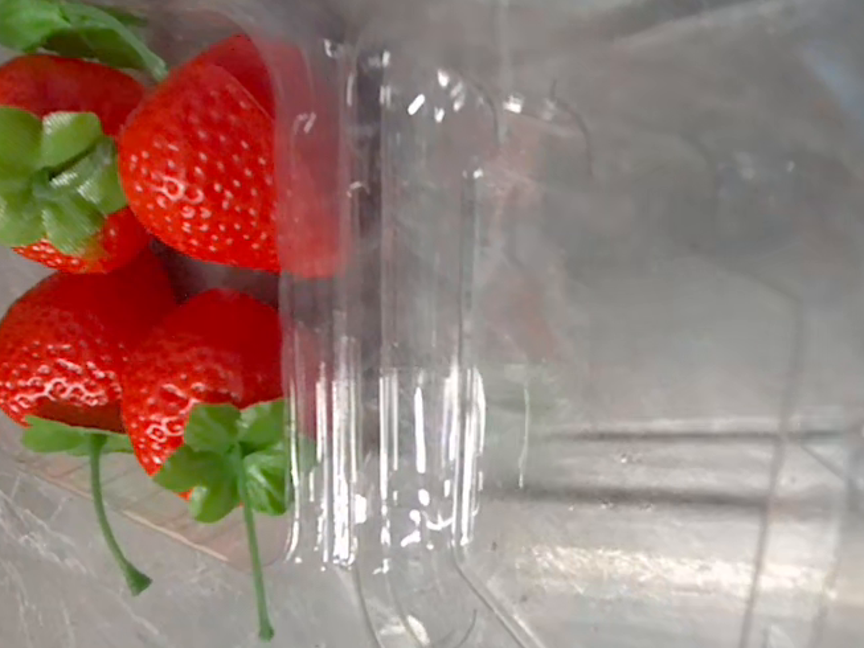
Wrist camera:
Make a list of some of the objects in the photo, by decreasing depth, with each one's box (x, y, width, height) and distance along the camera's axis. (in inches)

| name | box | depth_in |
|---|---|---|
| red strawberry | [120, 290, 163, 185] | 6.6 |
| red strawberry | [120, 36, 219, 239] | 5.7 |

